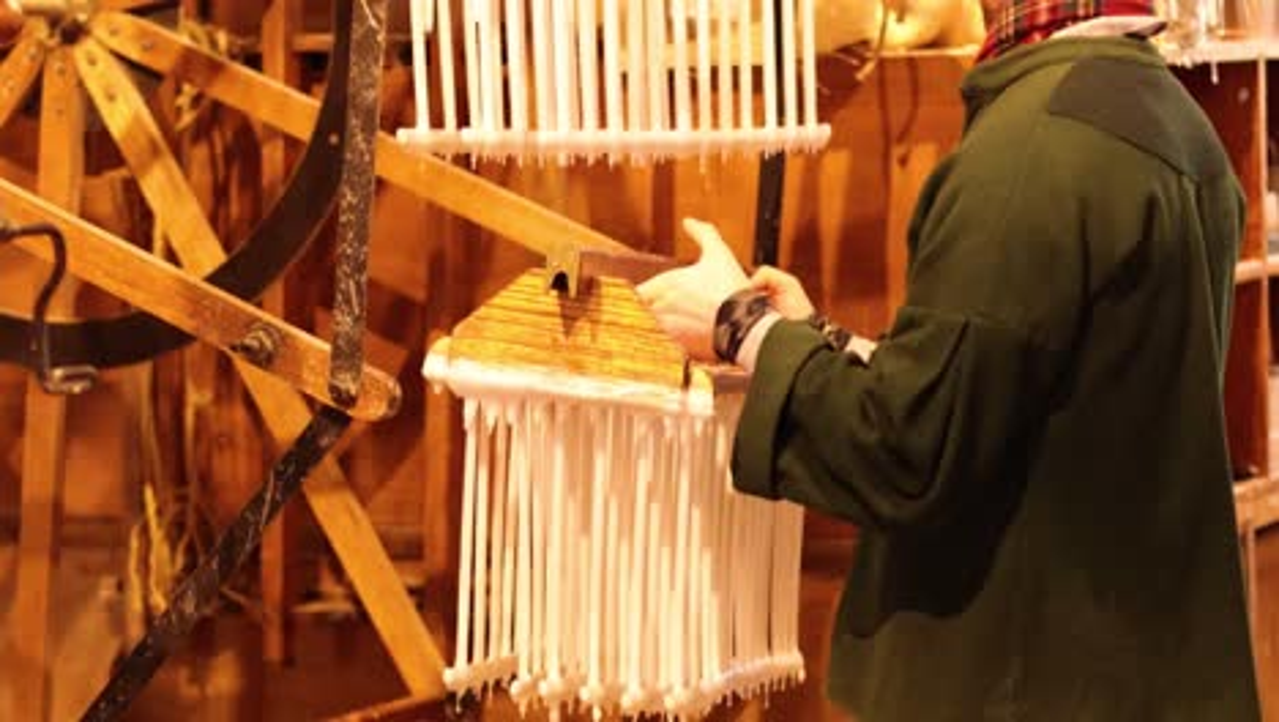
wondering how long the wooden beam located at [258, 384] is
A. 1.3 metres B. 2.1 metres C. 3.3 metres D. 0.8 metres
D
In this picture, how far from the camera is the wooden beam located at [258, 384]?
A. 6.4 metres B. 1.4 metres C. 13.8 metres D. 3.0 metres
D
